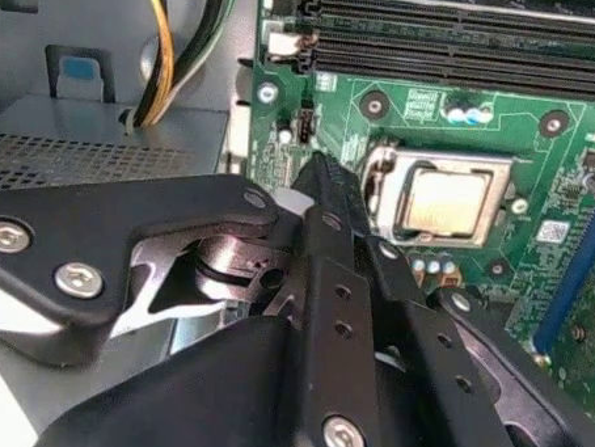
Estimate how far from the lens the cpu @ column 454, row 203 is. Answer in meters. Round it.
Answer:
0.23 m
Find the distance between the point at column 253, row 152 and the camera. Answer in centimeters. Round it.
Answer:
22 cm
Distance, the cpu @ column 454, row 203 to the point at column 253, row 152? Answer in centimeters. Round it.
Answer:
9 cm
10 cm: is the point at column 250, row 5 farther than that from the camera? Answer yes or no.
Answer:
yes
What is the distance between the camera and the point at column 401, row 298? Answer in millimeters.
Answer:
111 mm
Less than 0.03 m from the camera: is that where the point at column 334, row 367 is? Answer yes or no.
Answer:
no
